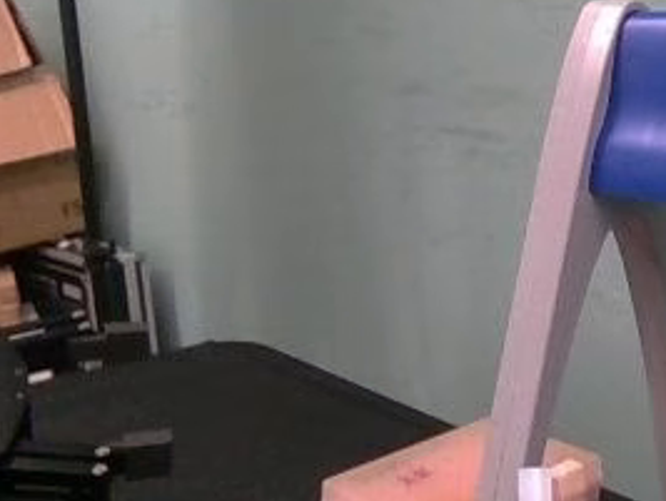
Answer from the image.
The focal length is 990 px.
The spot at pixel (253, 444) — depth, in millimeters? -> 671 mm
closer to camera: the spot at pixel (198, 390) or the spot at pixel (480, 123)? -> the spot at pixel (198, 390)
Nearer to camera: the spot at pixel (552, 243), or the spot at pixel (6, 145)? -> the spot at pixel (552, 243)
Along the camera's viewing axis, how much farther is the spot at pixel (450, 243) than the spot at pixel (18, 372), in millimeters? -> 656 mm
What's the as-the-crow-flies distance from the spot at pixel (198, 390) to the spot at pixel (552, 243), in millimeters? -> 482 mm
